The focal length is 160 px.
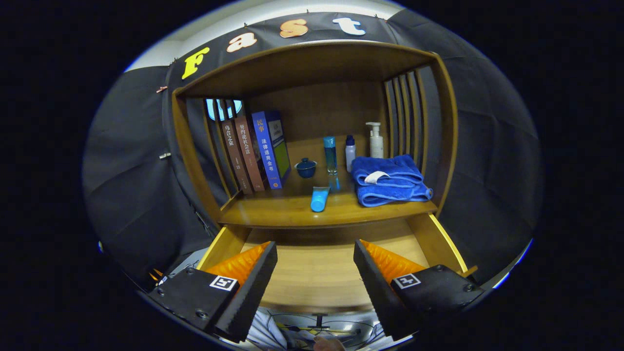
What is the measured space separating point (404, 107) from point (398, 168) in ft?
0.89

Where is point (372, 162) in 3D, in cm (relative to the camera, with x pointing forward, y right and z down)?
(39.2, 14.5, -5.7)

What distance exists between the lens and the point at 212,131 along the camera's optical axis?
40.0 centimetres

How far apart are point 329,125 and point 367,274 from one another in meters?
0.57

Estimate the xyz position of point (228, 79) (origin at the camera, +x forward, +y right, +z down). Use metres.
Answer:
(0.274, -0.221, -0.297)

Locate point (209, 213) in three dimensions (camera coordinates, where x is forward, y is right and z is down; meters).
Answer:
(0.330, -0.265, 0.091)

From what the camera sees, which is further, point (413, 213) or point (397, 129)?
point (397, 129)

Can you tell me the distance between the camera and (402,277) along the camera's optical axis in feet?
0.21

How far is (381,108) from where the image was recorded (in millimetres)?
517

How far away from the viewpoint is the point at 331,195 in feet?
1.36

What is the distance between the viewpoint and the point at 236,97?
0.47 meters

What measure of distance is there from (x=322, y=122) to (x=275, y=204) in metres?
0.38

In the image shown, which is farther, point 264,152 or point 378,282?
point 264,152

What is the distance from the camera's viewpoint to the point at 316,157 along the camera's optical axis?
617mm

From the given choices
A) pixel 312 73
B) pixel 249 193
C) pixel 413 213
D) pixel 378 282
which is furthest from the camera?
pixel 249 193

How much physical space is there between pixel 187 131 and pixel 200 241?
4.963 feet

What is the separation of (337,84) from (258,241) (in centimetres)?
67.2

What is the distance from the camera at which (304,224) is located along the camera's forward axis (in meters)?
0.32

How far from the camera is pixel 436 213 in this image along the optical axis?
275 mm

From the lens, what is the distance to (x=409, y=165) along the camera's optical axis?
35.7 cm

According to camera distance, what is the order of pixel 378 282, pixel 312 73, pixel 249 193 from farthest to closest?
pixel 249 193 → pixel 312 73 → pixel 378 282

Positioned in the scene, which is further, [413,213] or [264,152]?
[264,152]

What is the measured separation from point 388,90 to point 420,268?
0.63 m
